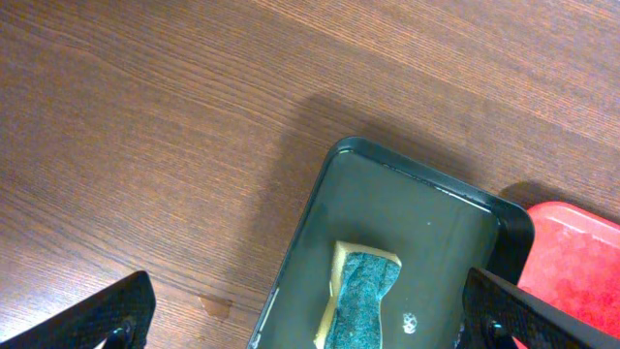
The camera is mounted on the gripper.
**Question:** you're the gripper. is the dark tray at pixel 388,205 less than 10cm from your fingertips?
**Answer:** No.

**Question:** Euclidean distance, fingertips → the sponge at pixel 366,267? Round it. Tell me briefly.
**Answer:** The gap from the gripper tips to the sponge at pixel 366,267 is around 18cm.

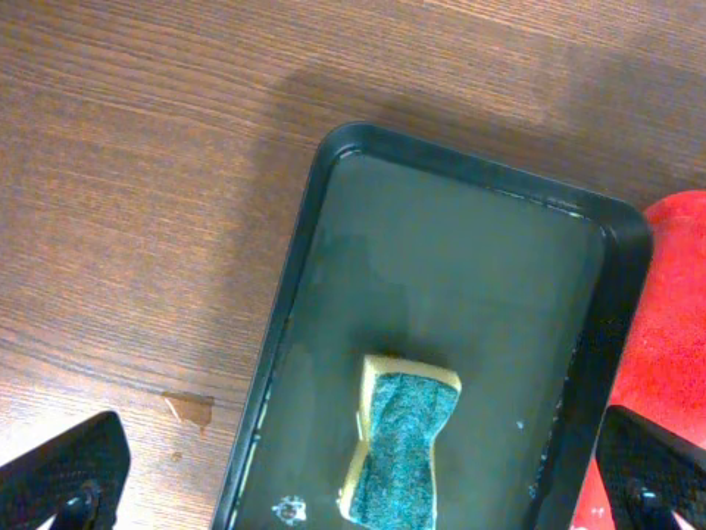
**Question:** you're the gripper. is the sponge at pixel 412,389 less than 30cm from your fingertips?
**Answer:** Yes.

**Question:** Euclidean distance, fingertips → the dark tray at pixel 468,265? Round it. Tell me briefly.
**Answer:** The gap from the gripper tips to the dark tray at pixel 468,265 is around 21cm.

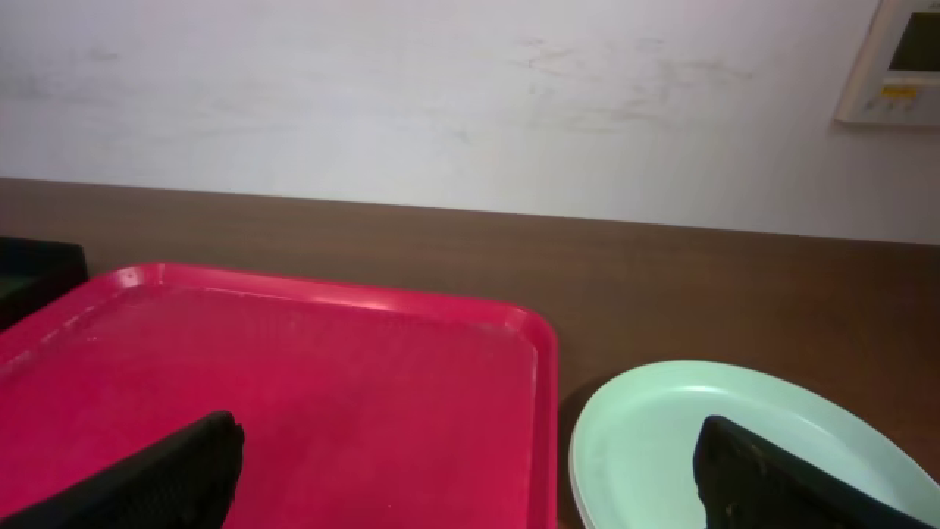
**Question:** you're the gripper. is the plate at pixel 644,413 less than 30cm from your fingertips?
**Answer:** Yes.

